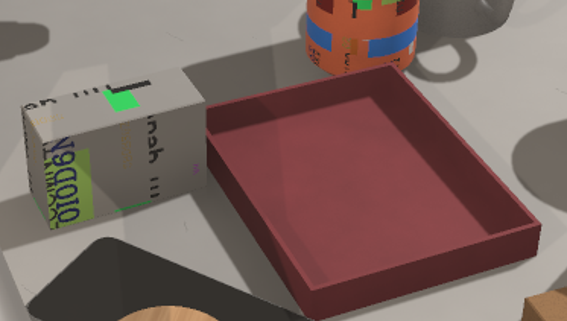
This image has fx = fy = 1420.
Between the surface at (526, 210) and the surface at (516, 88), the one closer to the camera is the surface at (526, 210).
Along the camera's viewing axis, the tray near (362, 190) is 81.4 centimetres out.
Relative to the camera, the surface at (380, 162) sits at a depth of 83.6 centimetres.
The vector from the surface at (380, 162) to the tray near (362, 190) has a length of 3.0 centimetres.
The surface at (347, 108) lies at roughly 87.9 centimetres from the camera.
